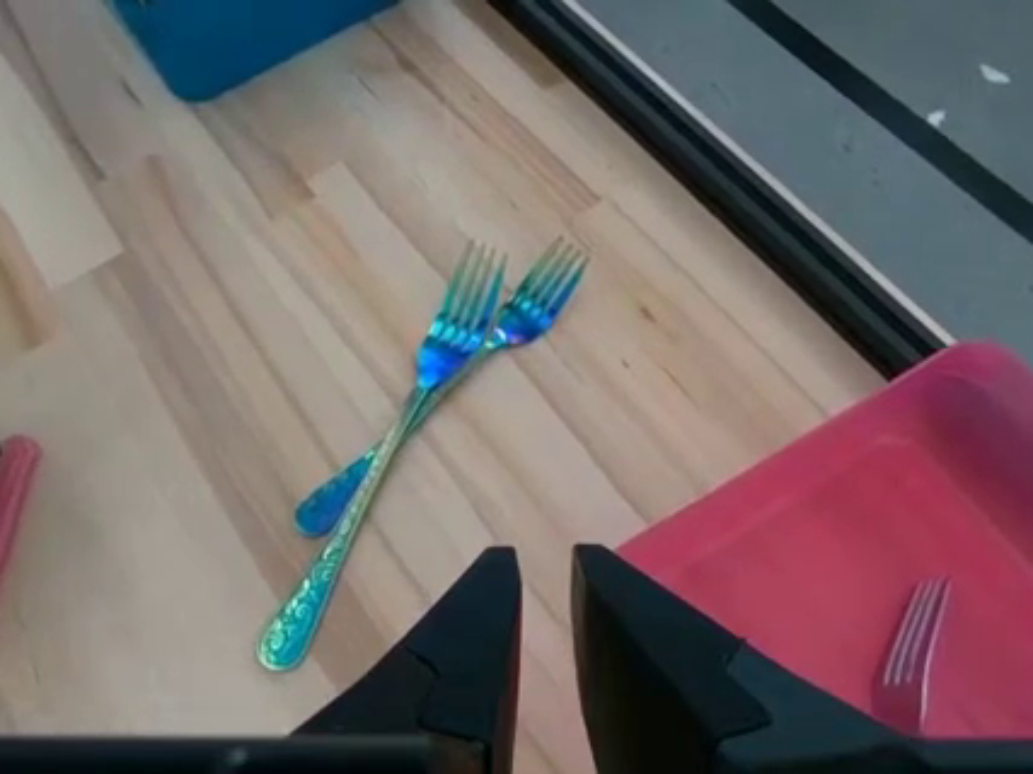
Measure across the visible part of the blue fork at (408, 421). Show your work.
True size ≈ 21.6 cm
Edge pixels: (279, 668), (497, 255)
Size in pixels = sqrt((497 - 279)^2 + (668 - 255)^2) = 467 px
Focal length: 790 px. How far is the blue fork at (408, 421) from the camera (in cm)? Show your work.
Distance from the camera = focal length * true size / size in pixels = 790 * 21.6 / 467 = 36.5 cm
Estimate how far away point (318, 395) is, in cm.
36.2
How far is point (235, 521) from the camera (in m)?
0.339
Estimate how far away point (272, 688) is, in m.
0.310
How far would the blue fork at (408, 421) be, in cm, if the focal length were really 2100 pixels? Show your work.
Distance from the camera = focal length * true size / size in pixels = 2100 * 21.6 / 467 = 97.1 cm
